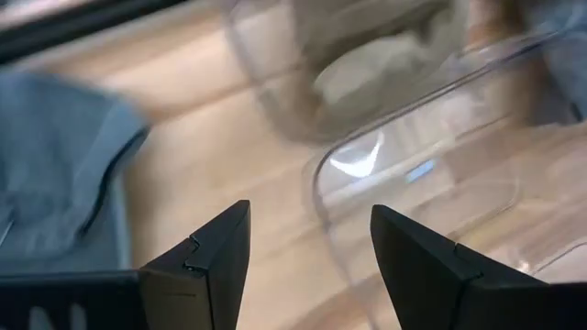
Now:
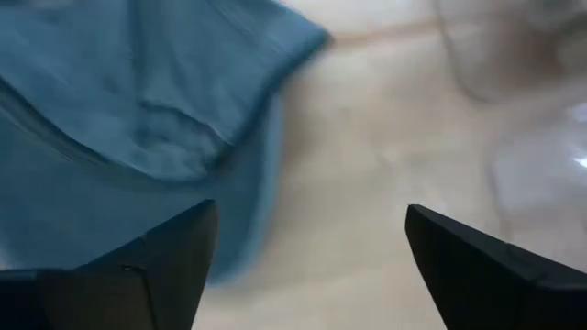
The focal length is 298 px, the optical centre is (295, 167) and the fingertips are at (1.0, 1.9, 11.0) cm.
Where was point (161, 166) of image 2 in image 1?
[34, 243]
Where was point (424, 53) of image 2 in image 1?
[243, 107]
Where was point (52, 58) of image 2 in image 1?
out of view
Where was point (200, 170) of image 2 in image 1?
[70, 239]
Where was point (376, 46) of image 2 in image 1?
[203, 109]
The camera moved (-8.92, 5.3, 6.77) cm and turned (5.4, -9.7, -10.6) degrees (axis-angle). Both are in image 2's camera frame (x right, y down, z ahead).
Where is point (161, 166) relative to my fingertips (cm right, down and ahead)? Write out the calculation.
Match in image 1: (34, 243)
Lens distortion: small
With the camera's turn undone = (34, 243) rotated by (-5.4, 9.7, 10.6) degrees = (98, 222)
Disparity in x = 98 - 161 = -63 px
Pixels from centre = 98 - 295 = -197 px
Depth = (focal length * move right - pixels from centre * move ahead) / disparity = (298 * (-8.92) - (-197) * 6.77) / (-63) = (-2658.16 - (-1333.69)) / (-63) = -1324.47 / (-63) = 21.0 cm
Right of the camera = (x - centre x) * depth / focal length = (161 - 295) * 21.0 / 298 = -9.4 cm
Down from the camera = (y - centre y) * depth / focal length = (166 - 167) * 21.0 / 298 = -0.1 cm
From the fingertips = (right, down, depth) - fingertips = (-9.4, -0.1, 21.0) - (1.0, 1.9, 11.0) = (-10.4, -2.0, 10.0) cm
Between the fingers? no
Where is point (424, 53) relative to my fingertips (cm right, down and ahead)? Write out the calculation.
Match in image 1: (243, 107)
Lens distortion: small
With the camera's turn undone = (243, 107) rotated by (-5.4, 9.7, 10.6) degrees = (303, 133)
Disparity in x = 303 - 424 = -121 px
Pixels from centre = 303 - 295 = 8 px
Depth = (focal length * move right - pixels from centre * move ahead) / disparity = (298 * (-8.92) - 8 * 6.77) / (-121) = (-2658.16 - 54.16) / (-121) = -2712.32 / (-121) = 22.4 cm
Right of the camera = (x - centre x) * depth / focal length = (424 - 295) * 22.4 / 298 = 9.7 cm
Down from the camera = (y - centre y) * depth / focal length = (53 - 167) * 22.4 / 298 = -8.6 cm
From the fingertips = (right, down, depth) - fingertips = (9.7, -8.6, 22.4) - (1.0, 1.9, 11.0) = (8.7, -10.5, 11.4) cm
Between the fingers? no
